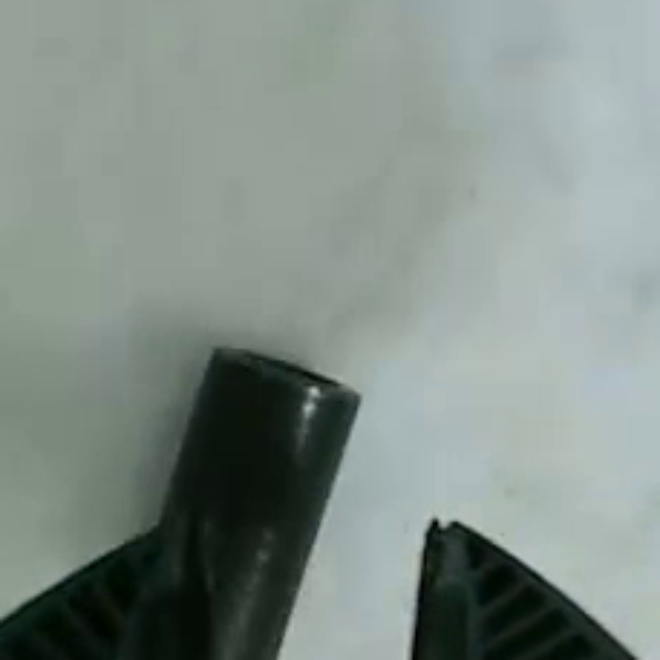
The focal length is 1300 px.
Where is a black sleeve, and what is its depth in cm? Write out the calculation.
Pixel: (263, 505)
Edge pixels: (170, 493), (315, 540)
Size in pixels = √((315 − 170)² + (540 − 493)²) = 152 px
True size ≈ 1.7 cm
Depth = focal length × true size / size in pixels = 1300 × 1.7 / 152 = 14.5 cm
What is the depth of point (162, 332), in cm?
15.6
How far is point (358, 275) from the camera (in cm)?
15.7
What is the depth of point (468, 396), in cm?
16.0
